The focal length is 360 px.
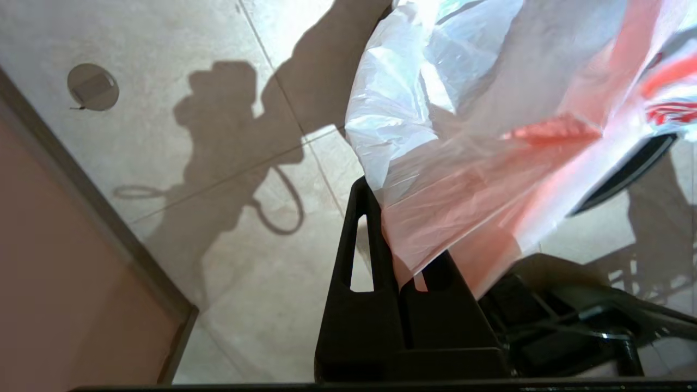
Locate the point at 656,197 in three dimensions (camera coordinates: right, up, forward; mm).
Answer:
(605, 10, 687)

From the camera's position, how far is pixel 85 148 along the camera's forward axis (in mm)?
496

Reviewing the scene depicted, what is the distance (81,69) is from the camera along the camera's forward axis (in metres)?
0.46

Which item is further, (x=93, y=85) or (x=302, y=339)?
(x=302, y=339)

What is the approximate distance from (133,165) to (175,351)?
27.0 cm

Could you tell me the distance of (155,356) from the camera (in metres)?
0.43

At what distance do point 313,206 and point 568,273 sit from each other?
55.4cm

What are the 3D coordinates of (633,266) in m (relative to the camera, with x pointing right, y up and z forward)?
(0.607, -0.136, 0.747)

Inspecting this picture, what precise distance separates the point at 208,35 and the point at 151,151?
0.18 metres

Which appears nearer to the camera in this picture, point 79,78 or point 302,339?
point 79,78

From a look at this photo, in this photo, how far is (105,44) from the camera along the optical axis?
456 mm

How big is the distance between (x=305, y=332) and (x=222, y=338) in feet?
0.49

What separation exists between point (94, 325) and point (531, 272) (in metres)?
0.72

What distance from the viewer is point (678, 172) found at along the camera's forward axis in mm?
672

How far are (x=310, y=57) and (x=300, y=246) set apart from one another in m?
0.29

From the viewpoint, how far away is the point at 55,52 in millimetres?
453

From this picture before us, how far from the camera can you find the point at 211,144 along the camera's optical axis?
517 millimetres

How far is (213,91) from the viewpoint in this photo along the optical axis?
19.41 inches

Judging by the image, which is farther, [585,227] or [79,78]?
[585,227]

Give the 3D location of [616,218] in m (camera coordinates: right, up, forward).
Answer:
(0.531, -0.030, 0.695)

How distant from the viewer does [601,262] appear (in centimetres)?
73.1
